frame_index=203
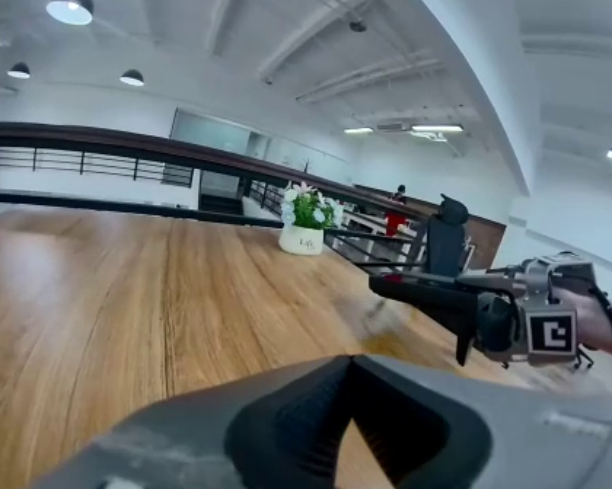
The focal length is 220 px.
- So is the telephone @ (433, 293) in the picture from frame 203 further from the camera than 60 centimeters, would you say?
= No.
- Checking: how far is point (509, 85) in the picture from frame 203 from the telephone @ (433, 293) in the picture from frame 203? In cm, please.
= 265.5
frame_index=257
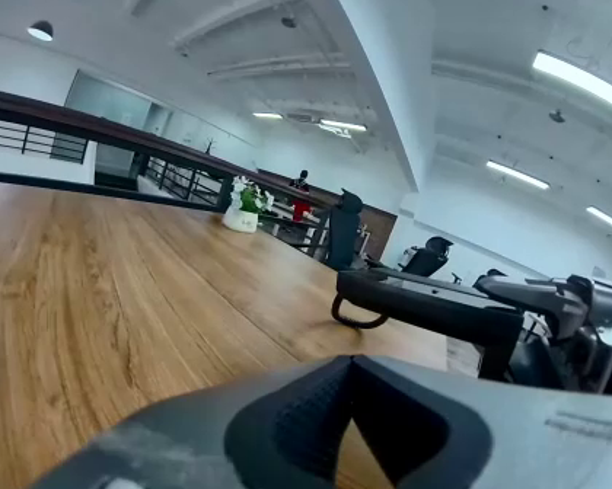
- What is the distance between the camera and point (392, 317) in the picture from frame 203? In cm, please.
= 38.5
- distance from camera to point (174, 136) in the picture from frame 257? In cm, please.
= 557.1
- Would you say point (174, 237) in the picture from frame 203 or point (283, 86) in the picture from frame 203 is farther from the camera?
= point (283, 86) in the picture from frame 203
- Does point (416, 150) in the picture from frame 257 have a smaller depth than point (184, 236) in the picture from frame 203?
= No.
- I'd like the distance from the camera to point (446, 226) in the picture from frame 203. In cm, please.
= 117.7
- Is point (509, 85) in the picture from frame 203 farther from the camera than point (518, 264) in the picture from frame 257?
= No.
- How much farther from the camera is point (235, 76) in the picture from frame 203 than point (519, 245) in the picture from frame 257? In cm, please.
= 164.1
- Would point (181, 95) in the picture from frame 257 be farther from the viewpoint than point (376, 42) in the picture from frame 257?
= Yes.
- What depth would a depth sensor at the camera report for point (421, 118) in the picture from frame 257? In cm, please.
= 273.8
